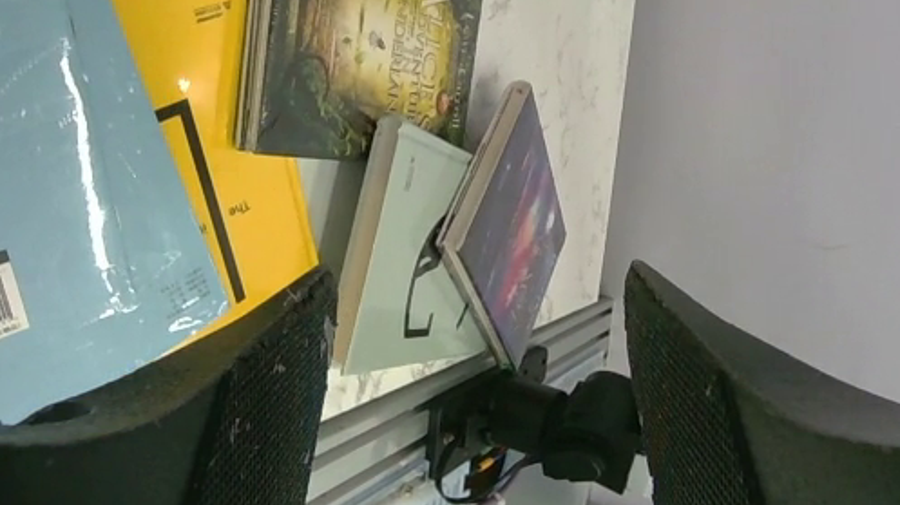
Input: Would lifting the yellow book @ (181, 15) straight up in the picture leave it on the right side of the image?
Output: no
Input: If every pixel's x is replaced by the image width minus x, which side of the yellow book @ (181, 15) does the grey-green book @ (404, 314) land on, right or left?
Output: left
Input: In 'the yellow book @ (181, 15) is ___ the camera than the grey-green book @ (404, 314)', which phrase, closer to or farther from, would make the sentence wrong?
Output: farther from
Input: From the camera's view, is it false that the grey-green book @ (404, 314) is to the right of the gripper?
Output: yes
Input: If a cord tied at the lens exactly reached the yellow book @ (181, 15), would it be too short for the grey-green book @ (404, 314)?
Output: yes
